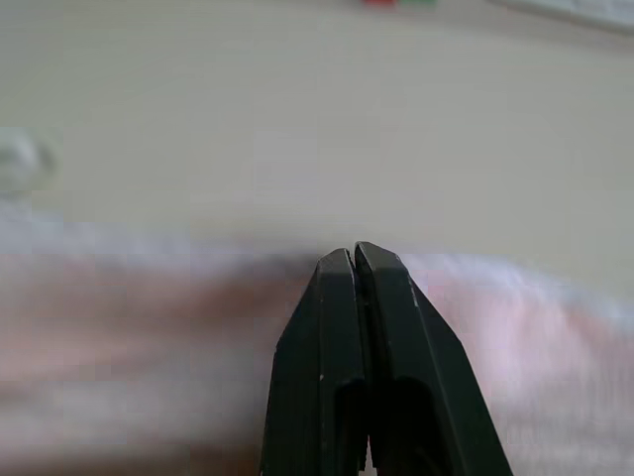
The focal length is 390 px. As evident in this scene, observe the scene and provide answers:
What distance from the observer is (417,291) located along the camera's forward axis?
7.5 centimetres

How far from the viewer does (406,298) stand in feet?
0.23

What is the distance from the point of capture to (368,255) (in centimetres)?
8.5

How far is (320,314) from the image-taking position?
0.222 ft

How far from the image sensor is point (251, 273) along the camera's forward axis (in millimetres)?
106

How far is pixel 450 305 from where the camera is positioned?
0.312 feet

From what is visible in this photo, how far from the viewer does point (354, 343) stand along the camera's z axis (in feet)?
0.20

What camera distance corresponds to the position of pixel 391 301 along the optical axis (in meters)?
0.07

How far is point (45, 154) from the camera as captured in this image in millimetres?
143
